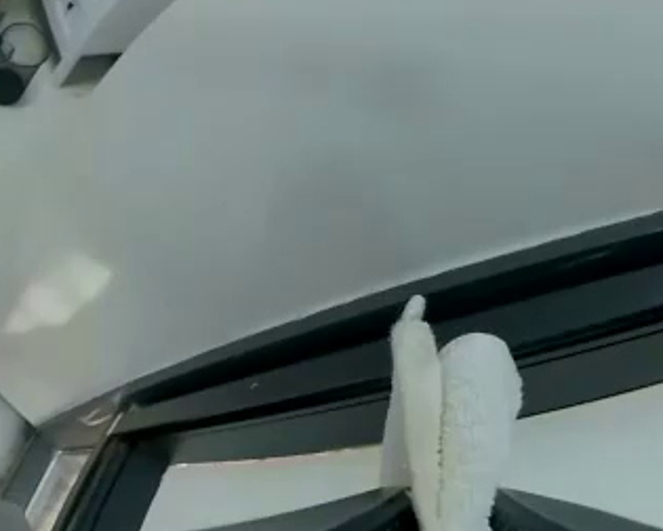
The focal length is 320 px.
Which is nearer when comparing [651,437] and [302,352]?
[651,437]

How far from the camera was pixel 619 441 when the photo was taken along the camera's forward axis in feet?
0.36

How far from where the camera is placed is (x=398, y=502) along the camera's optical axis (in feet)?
0.27

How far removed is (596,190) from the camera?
0.516 ft

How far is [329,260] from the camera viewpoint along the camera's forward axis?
252 millimetres

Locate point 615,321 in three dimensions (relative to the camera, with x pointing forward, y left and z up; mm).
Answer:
(125, -153, -25)

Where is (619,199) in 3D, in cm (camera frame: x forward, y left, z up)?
(15.1, -17.8, 5.5)

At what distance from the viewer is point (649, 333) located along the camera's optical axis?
116mm

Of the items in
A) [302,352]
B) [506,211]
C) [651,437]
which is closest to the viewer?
[651,437]

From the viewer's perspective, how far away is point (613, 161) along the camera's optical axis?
0.15m

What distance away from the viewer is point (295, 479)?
238mm

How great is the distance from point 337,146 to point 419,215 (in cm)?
7.2

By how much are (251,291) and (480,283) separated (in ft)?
0.63

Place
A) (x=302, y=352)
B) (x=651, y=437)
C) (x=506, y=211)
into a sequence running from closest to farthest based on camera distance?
(x=651, y=437)
(x=506, y=211)
(x=302, y=352)

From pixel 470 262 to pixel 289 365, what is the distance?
0.540ft

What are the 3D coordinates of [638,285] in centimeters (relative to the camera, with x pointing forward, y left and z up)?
(12.6, -17.2, -0.2)

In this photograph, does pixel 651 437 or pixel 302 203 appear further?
pixel 302 203

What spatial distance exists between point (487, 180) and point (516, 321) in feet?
0.31

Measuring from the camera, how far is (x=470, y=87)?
17.4 cm

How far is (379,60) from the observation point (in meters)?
0.19

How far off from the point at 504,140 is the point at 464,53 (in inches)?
2.26

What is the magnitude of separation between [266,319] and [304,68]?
7.72 inches

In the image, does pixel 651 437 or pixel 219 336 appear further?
pixel 219 336
